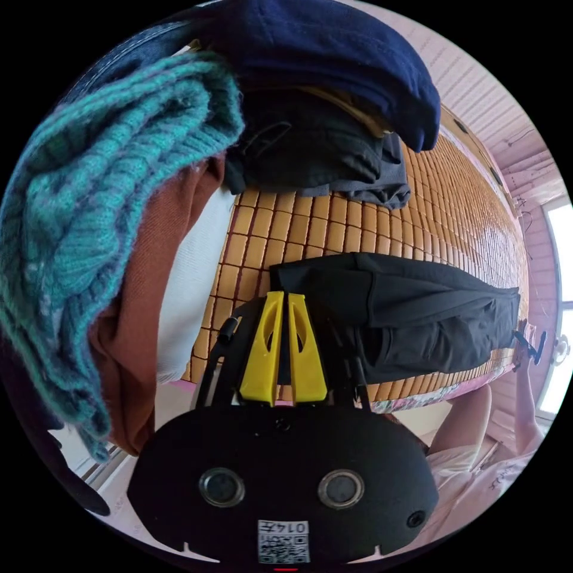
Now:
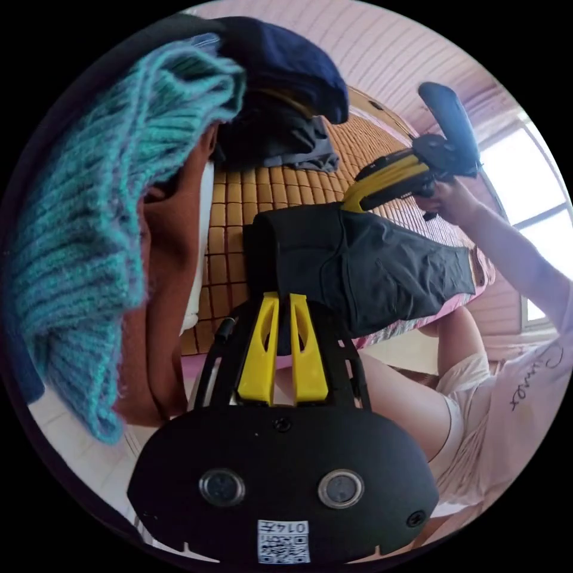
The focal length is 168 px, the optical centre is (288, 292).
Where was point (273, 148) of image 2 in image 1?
[315, 175]
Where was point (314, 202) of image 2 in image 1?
[360, 250]
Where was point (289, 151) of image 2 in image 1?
[343, 176]
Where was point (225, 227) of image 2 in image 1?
[240, 267]
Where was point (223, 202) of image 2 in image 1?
[246, 234]
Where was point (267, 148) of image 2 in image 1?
[308, 176]
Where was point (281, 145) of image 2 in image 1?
[330, 170]
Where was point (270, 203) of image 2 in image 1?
[301, 246]
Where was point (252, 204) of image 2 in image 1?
[279, 242]
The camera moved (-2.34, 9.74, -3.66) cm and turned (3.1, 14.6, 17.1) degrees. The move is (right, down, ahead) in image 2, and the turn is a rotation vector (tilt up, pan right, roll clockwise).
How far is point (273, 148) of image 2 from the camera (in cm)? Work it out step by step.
Same point in image 1: (315, 175)
Lens distortion: too large to triangulate
Depth by eye ≈ 18.7 cm
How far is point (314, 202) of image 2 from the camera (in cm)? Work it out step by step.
Same point in image 1: (360, 250)
Lens distortion: too large to triangulate
Depth by eye ≈ 27.1 cm
